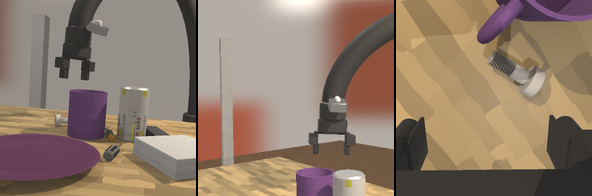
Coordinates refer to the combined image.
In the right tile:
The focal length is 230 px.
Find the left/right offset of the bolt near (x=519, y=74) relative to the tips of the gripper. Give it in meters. Right: 0.033 m
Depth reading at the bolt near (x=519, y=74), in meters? 0.224 m
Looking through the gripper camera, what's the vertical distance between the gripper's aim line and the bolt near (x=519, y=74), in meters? Up: 0.011 m
